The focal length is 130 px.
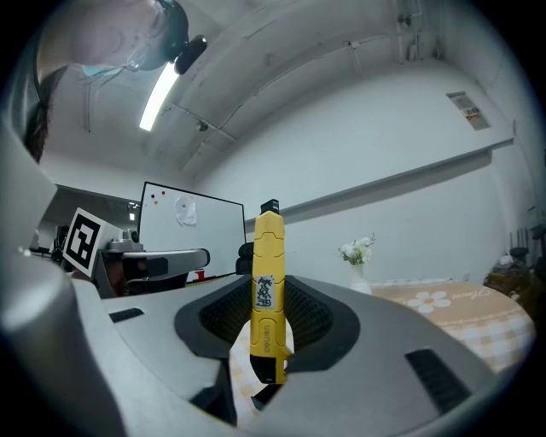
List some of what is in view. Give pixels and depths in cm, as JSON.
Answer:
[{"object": "yellow utility knife", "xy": [268, 255], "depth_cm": 10.5}]

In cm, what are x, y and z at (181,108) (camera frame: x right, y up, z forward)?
(-146.0, 171.1, 147.3)

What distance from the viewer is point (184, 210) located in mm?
1127

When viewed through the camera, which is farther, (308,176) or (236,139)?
(236,139)

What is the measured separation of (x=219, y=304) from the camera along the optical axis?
6.2 cm

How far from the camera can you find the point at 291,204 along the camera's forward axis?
1419mm

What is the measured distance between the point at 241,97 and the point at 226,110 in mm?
349

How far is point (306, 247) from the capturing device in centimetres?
138.6

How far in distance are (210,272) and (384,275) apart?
1.670m

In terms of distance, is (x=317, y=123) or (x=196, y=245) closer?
(x=196, y=245)

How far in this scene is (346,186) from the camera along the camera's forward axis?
1095 mm

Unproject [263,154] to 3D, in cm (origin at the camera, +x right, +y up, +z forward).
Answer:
(-11.8, 87.2, 179.3)

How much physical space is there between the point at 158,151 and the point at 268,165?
2807 millimetres

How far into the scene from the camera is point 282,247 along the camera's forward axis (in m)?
0.108

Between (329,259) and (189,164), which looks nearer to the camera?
(329,259)

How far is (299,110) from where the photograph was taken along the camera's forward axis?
1.516 metres

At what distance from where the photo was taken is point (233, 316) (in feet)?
0.243

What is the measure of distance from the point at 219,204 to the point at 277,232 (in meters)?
1.531
